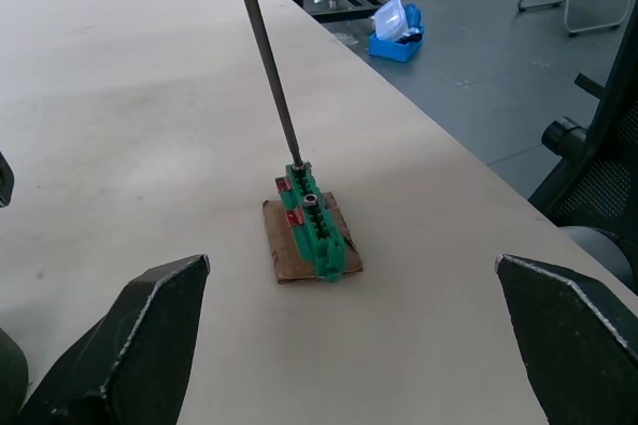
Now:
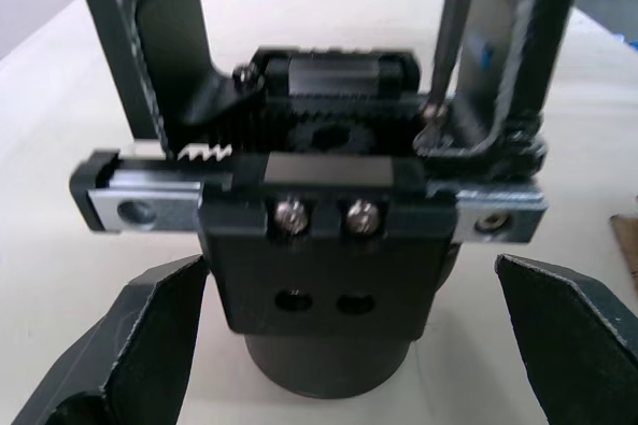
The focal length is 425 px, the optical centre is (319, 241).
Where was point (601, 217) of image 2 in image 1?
[257, 203]
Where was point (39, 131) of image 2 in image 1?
out of view
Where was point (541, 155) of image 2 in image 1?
moved
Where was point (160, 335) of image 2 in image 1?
on the gripper
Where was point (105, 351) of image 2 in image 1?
on the gripper
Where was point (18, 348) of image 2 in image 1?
out of view
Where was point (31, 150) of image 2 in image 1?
out of view
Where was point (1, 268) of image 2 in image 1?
out of view
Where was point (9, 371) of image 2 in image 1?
out of view
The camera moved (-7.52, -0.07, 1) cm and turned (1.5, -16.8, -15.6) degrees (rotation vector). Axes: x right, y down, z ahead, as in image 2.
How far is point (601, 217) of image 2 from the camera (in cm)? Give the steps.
Match in image 1: (257, 203)
Lens distortion: small
Corrected for the turn = (257, 203) rotated by (-1.5, 16.8, 15.6) degrees = (392, 216)
Parallax in x = 392 - 601 = -209 px
Pixels from centre = 392 - 319 = 73 px
Depth = (focal length * move right - pixels from centre * move ahead) / parallax = (425 * (-7.52) - 73 * 1) / (-209) = (-3196 - 73) / (-209) = -3269 / (-209) = 15.6 cm
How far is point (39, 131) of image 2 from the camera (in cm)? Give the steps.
Match in image 1: out of view, so can't triangulate
Depth by eye: about 20.4 cm
